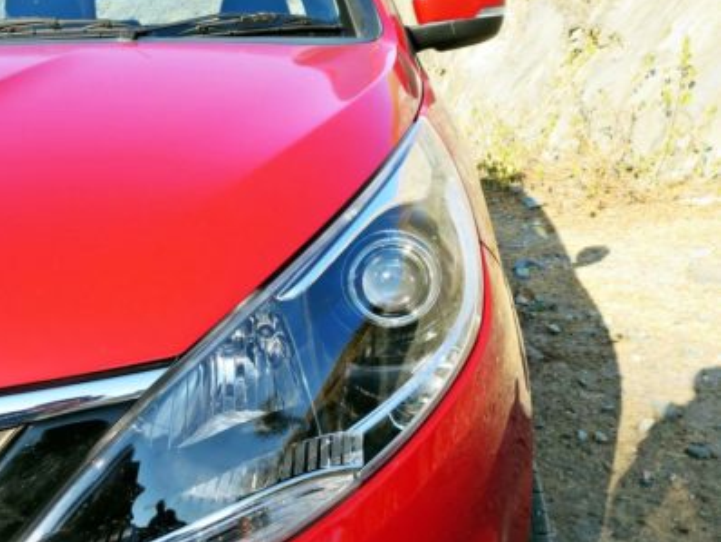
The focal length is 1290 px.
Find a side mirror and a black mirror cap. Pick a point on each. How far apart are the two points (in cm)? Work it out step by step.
Side mirror: pixel (455, 9), depth ≈ 283.9 cm
Black mirror cap: pixel (455, 33), depth ≈ 285.8 cm
Offset across the image ≈ 4.8 cm
Depth offset = 285.8 − 283.9 = 1.9 cm
Distance = √(offset across the image² + depth offset²) = √(4.8² + 1.9²) = 5.2 cm
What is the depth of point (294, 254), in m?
1.639
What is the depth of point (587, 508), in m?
2.854
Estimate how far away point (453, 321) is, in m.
1.724
